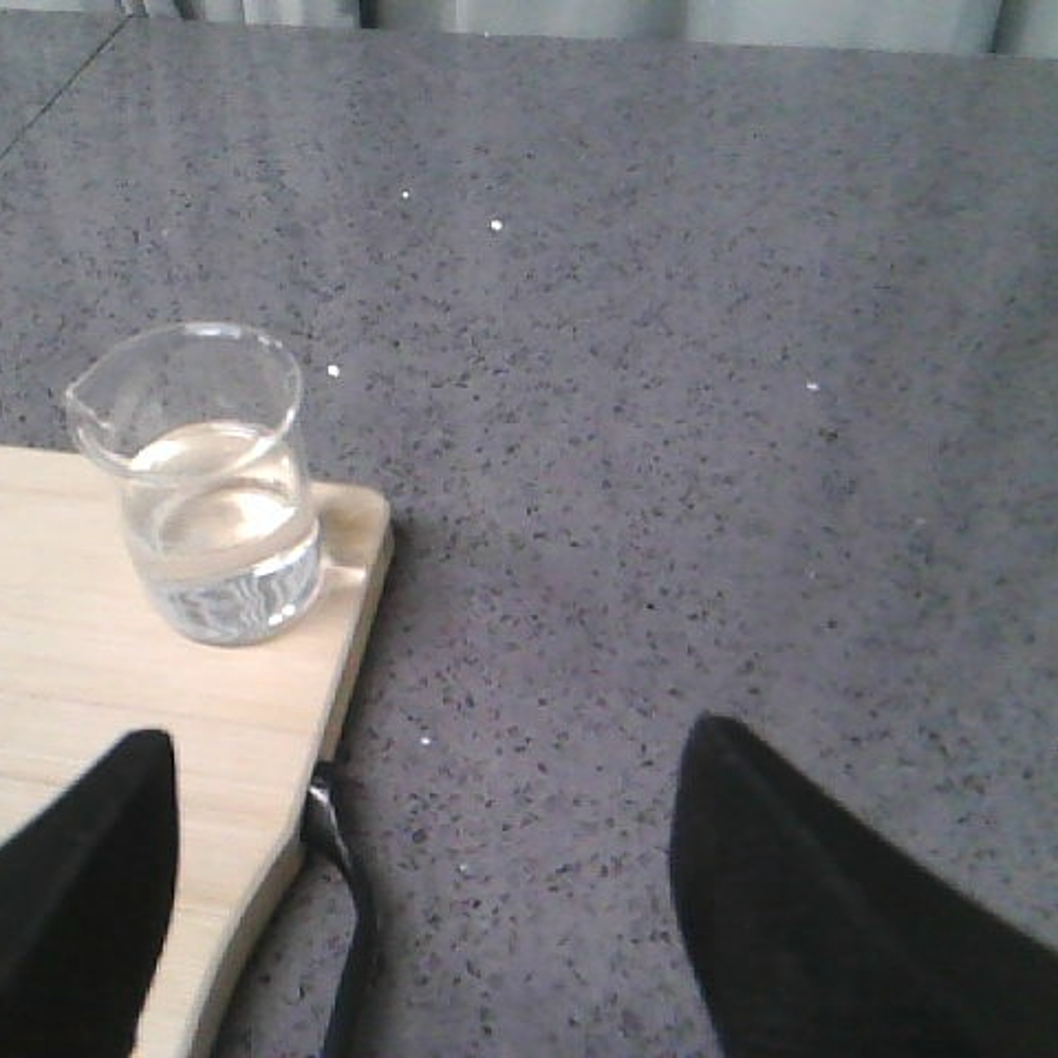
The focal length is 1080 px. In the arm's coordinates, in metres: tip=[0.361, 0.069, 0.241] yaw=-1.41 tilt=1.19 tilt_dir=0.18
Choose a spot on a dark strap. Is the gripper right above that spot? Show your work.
Dark strap: pixel (360, 913)
Where the gripper would land: below the picture
Offset right in the picture ≈ -0.023 m
Offset up in the picture ≈ 0.041 m
Picture right, in the arm's axes = (cos(yaw), sin(yaw)) = (cos(-1.41), sin(-1.41)) = (0.160, -0.987)
Picture up, in the arm's axes = (-sin(yaw), cos(yaw)) = (0.987, 0.160)
Move = offset right × picture right + offset up × picture up = -0.023 × (0.160, -0.987) + 0.041 × (0.987, 0.160) = (0.037, 0.029) m
Goal = tip + move = (0.361, 0.069) + (0.037, 0.029) = (0.398, 0.098) m
Length of the move = √(0.037² + 0.029²) = 0.047 m
Lined up (within 0.02 m)? 0.047 ≥ 0.02, so no
